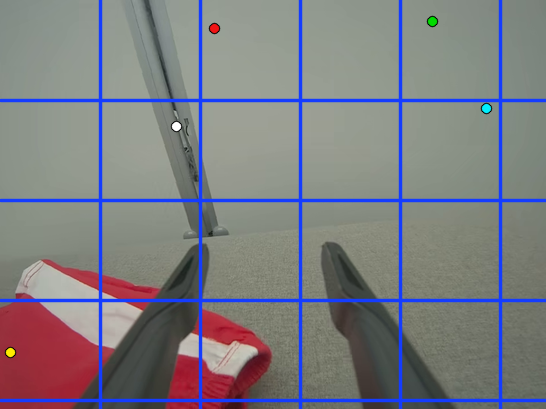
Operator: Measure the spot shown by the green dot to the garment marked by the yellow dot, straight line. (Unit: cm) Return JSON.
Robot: {"estimate_cm": 73.3}
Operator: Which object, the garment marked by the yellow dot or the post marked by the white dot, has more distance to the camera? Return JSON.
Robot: {"estimate": "post"}
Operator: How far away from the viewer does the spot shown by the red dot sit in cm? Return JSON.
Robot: {"estimate_cm": 54.4}
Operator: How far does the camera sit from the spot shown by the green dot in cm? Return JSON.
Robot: {"estimate_cm": 51.4}
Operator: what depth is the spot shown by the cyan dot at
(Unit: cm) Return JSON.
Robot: {"estimate_cm": 56.0}
